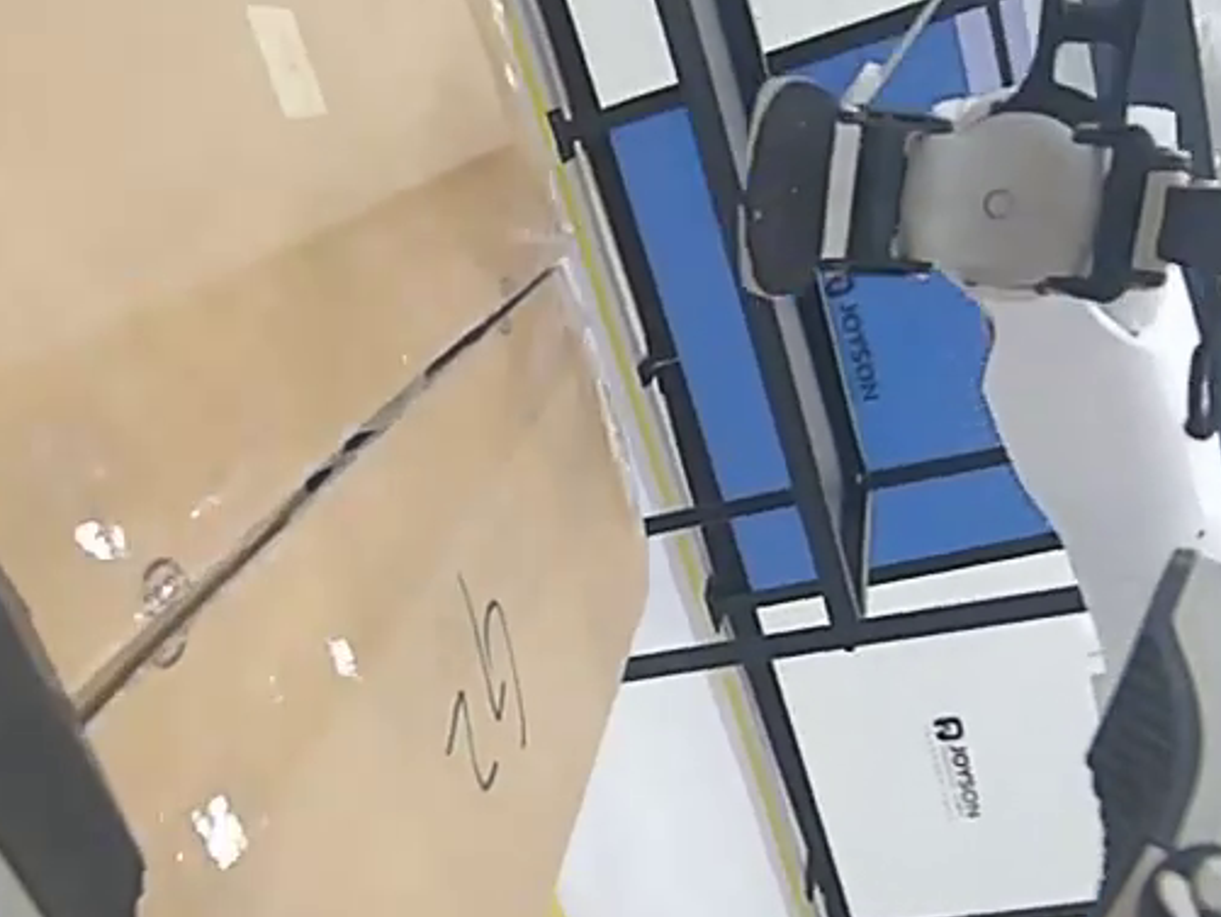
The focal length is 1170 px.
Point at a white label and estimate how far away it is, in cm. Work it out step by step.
Position in the image: (295, 86)
Opposite edges: (268, 5), (307, 118)
Apparent size = √((307 − 268)² + (118 − 5)²) = 120 px
Real size ≈ 2.1 cm
Distance from the camera = focal length × real size / apparent size = 1170 × 2.1 / 120 = 20.5 cm
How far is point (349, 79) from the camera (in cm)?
23.8
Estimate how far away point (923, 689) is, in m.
3.405
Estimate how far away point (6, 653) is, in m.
0.094
